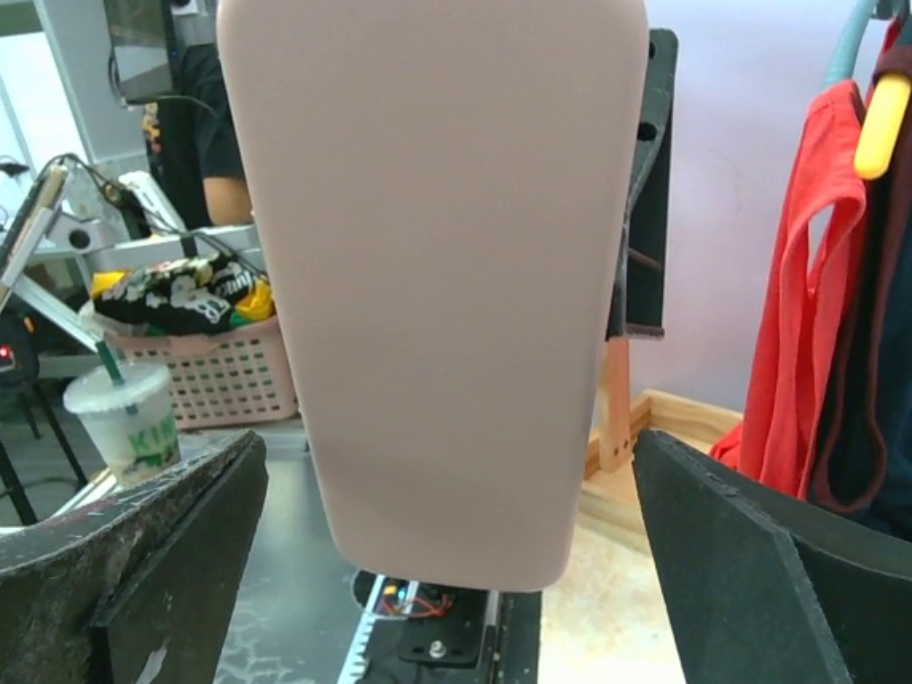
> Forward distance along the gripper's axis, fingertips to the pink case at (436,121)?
I'd say 0.4in.
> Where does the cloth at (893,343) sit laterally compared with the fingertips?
Something like 11.0in right.
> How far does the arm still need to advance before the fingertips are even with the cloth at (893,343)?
About 7.3in.
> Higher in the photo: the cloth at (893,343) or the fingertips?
The cloth at (893,343) is higher in the photo.
